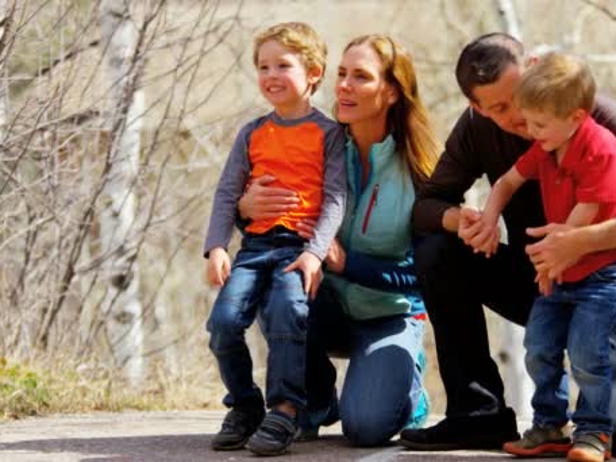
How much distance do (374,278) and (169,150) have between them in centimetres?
557

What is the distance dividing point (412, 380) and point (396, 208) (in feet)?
2.33

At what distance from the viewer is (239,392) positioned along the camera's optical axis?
33.5ft

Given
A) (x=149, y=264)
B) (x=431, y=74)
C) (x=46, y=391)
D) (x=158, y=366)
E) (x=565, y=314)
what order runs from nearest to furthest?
(x=565, y=314)
(x=46, y=391)
(x=158, y=366)
(x=149, y=264)
(x=431, y=74)

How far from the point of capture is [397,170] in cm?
1075

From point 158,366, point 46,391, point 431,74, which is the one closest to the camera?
point 46,391

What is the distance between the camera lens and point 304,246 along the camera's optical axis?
10.1 m

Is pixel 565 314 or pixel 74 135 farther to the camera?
pixel 74 135

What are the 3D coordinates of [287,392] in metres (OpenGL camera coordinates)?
(-0.07, -0.57, -9.83)

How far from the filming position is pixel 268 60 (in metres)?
10.5

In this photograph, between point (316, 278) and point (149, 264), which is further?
point (149, 264)

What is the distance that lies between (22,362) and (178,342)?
411 centimetres

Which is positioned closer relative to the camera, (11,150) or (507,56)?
(507,56)

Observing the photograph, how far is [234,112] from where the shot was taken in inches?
769

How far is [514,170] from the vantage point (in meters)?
9.61

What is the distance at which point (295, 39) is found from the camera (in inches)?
414

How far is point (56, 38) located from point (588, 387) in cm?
651

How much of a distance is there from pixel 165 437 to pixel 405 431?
1289 mm

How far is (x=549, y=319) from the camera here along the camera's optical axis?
928 centimetres

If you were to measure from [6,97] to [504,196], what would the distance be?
14.3 feet

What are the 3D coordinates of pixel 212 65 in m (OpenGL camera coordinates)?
(-0.86, 1.50, -25.35)

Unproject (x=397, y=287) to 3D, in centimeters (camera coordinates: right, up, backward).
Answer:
(35, -22, -1079)

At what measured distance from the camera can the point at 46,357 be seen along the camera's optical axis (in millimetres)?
15015
